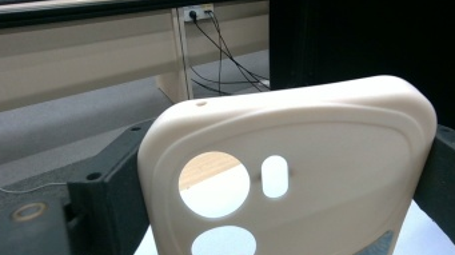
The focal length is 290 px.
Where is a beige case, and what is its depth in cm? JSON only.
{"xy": [343, 134], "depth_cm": 7.6}
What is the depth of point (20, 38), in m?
1.192
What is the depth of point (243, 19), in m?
1.757
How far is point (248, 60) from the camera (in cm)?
255.3
